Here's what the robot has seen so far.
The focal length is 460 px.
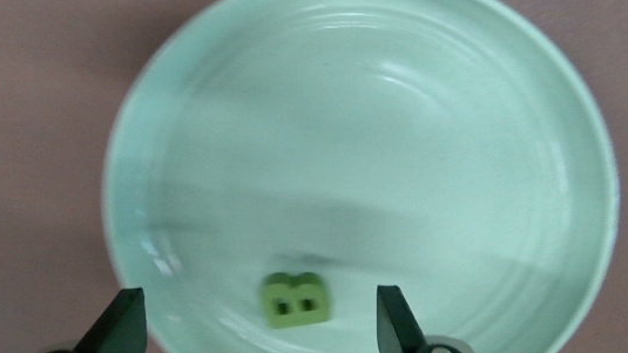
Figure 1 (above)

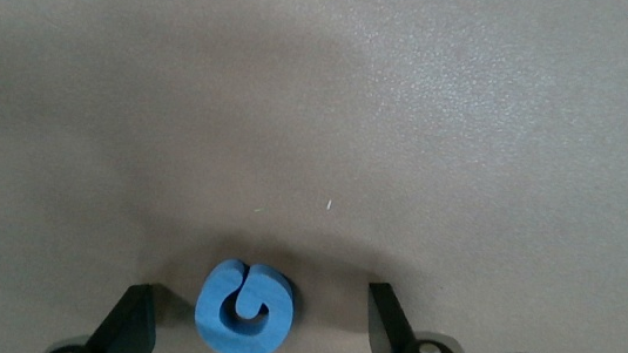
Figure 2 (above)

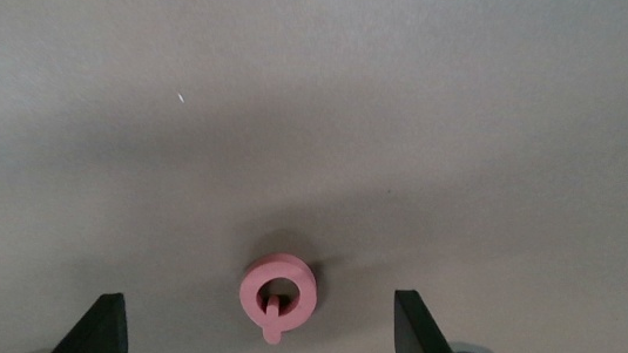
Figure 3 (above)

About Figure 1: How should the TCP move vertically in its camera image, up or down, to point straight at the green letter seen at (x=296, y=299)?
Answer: down
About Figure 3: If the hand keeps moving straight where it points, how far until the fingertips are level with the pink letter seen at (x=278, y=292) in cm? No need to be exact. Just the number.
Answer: 4
